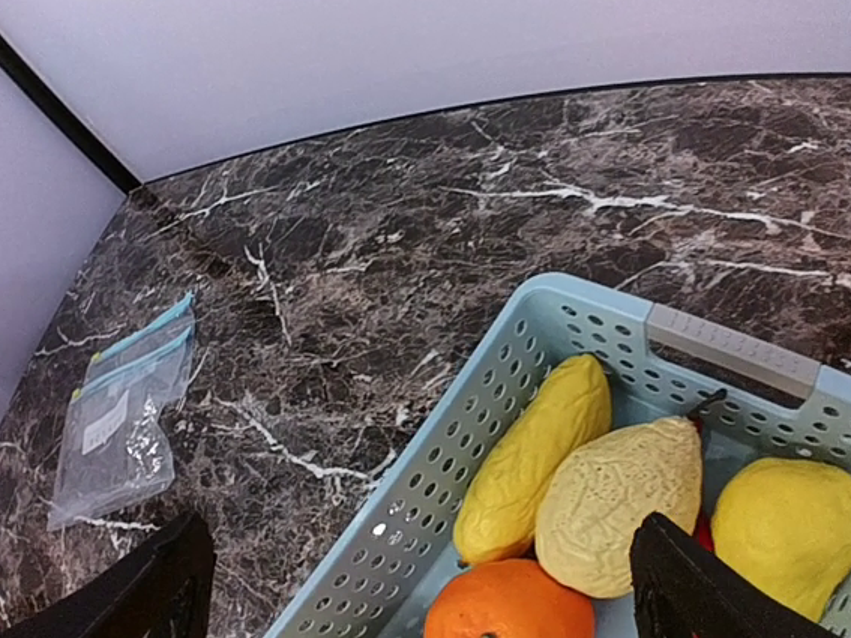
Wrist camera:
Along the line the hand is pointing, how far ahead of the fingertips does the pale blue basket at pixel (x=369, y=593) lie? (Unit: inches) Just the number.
3.0
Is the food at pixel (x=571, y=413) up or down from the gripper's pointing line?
down
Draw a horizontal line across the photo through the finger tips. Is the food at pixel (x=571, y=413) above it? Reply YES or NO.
YES
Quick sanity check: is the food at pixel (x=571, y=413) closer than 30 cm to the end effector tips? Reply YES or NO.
YES
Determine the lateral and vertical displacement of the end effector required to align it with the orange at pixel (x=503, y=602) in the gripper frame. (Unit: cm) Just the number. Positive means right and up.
(3.2, -10.2)
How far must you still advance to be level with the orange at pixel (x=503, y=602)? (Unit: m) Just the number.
0.044
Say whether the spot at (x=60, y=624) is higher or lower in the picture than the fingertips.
lower
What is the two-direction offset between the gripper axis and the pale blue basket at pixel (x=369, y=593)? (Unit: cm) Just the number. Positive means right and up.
(-2.7, -14.9)
